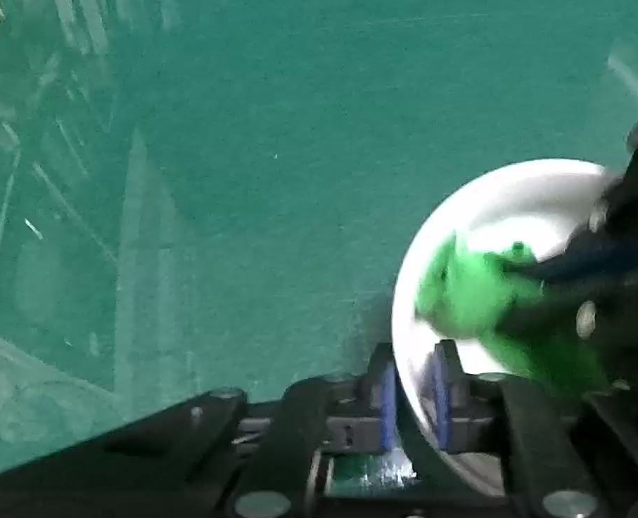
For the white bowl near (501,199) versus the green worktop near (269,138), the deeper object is the green worktop.
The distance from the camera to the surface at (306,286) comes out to 0.197 m.
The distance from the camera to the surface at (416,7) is 0.261 m.
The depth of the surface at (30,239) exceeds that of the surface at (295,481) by 0.153 m.
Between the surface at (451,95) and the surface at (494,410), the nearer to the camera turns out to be the surface at (494,410).
